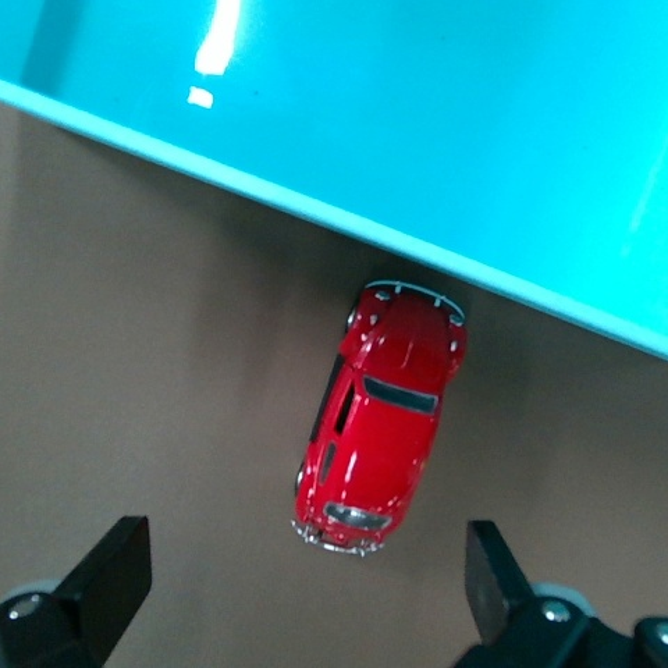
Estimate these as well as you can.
Determine how far the end effector tips are from the red beetle toy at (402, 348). Report lengths in metres. Return JSON.
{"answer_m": 0.079}
